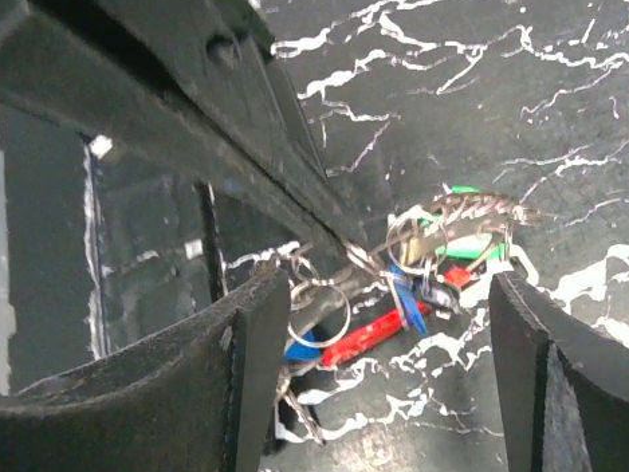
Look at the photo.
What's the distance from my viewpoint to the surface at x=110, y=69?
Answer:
150 mm.
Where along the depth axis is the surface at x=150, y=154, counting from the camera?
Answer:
168 mm.
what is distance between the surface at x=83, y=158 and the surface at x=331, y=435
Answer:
229 mm.
